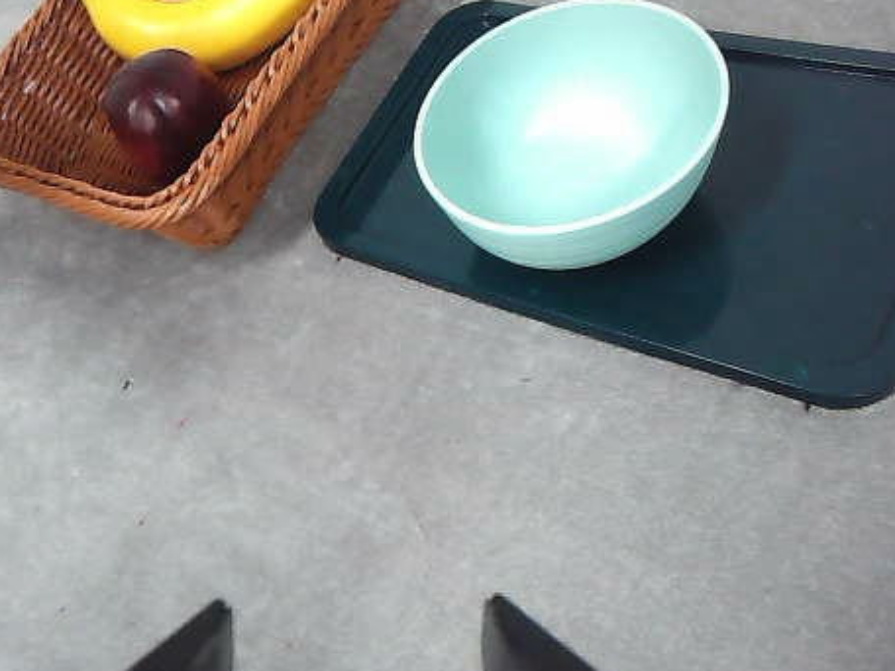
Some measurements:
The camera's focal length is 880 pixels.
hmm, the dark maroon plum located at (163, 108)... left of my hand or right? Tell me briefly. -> Left, no doubt.
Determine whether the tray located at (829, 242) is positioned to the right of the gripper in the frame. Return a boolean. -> True
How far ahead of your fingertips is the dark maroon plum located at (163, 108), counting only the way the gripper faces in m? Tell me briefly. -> About 0.359 m along the axis.
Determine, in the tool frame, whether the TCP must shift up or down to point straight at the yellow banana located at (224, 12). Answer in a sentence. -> For pointing at the yellow banana located at (224, 12), the required vertical shift in the gripper's frame is up.
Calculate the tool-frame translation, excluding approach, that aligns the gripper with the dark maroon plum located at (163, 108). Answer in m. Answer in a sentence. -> Move 0.094 m to the left and 0.055 m up.
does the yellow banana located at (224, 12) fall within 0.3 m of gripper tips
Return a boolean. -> False
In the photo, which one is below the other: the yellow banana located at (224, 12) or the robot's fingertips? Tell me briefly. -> In the photo, the robot's fingertips are below the yellow banana located at (224, 12).
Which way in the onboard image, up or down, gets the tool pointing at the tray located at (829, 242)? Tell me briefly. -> Up, as the camera sees it.
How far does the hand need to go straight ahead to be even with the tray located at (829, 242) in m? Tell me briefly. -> About 0.241 m, forward only.
